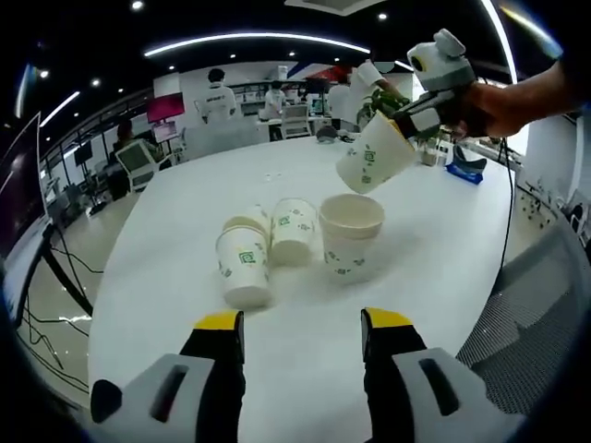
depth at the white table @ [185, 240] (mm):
341
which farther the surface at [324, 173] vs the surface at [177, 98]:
surface at [177, 98]
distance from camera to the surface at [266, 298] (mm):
213
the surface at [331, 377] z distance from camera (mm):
145
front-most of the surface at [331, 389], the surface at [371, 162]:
surface at [331, 389]
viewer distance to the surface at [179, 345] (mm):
167
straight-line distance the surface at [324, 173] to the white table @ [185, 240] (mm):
436
